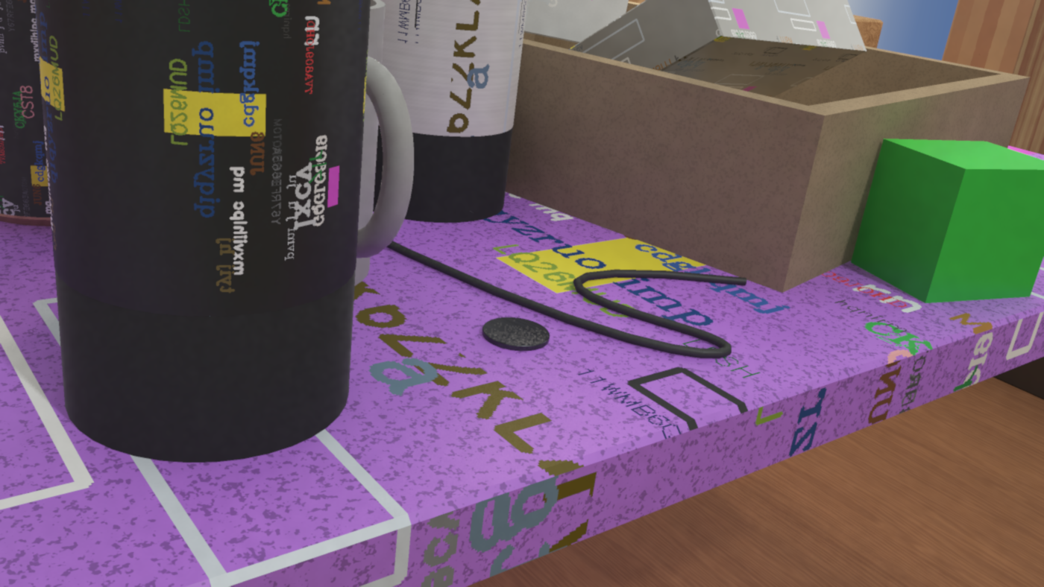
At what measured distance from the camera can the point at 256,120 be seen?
208 millimetres

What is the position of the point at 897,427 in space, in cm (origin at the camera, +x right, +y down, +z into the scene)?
(65.8, 23.6, 166.8)

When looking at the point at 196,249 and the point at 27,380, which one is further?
the point at 27,380

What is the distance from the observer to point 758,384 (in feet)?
1.03

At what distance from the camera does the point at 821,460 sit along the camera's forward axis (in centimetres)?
153.2

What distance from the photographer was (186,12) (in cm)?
19.5

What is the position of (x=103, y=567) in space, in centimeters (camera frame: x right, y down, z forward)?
(-8.7, 5.7, 19.8)

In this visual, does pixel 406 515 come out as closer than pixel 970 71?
Yes

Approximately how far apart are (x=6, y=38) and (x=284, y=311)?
19.0 centimetres

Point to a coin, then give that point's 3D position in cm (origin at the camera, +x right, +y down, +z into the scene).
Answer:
(515, 334), at (-0.2, 1.4, 32.4)

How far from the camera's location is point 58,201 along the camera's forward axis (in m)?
0.22

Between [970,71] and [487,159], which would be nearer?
[487,159]

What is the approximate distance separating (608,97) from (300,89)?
0.24m

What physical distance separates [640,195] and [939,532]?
1164mm

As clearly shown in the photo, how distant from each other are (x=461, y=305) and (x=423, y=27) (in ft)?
0.42

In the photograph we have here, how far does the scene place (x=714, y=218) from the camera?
412mm

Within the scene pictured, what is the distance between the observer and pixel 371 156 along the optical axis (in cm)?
34.1

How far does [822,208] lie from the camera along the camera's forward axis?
400 mm
